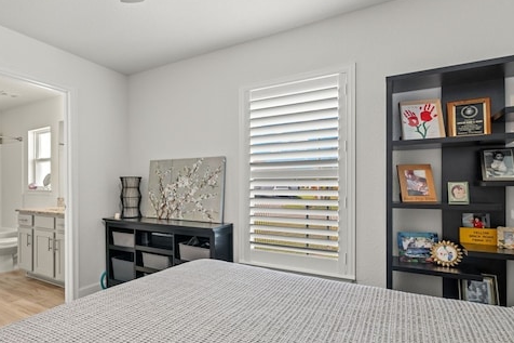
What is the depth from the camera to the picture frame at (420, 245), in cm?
228.7
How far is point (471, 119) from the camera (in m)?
2.080
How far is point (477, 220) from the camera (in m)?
2.141
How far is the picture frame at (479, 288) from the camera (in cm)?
208.8
